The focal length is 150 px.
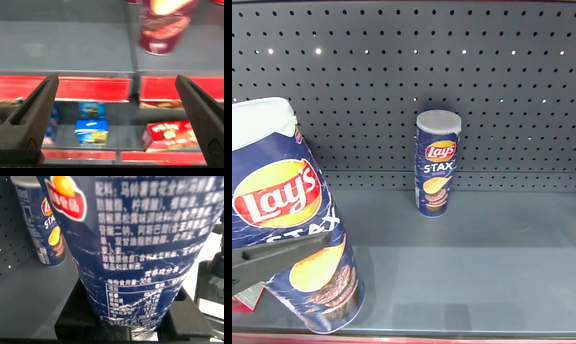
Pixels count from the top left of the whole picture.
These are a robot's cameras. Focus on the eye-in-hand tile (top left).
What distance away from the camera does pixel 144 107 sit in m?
0.649

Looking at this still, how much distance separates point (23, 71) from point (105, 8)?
9.02 inches

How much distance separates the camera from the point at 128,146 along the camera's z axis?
1.838ft

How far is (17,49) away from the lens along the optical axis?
0.836 ft

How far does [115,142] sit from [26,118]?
1.739 ft

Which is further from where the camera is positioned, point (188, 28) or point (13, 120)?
point (188, 28)

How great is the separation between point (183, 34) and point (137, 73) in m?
0.134

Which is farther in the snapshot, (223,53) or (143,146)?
(143,146)

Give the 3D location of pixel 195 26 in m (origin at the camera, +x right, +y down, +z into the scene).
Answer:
(0.165, -0.114, 0.304)

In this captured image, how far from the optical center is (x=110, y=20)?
1.035 feet

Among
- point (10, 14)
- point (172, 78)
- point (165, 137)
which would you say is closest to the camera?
point (172, 78)

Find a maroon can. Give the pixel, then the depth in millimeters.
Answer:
(163, 23), 208 millimeters

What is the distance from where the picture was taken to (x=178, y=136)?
18.67 inches

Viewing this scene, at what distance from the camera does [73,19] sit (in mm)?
316

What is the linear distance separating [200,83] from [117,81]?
0.123m

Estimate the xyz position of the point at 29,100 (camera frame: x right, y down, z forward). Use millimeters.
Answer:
(-49, 10, 88)

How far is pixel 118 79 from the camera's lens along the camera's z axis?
0.222 m

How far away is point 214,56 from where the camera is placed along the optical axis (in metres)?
0.251
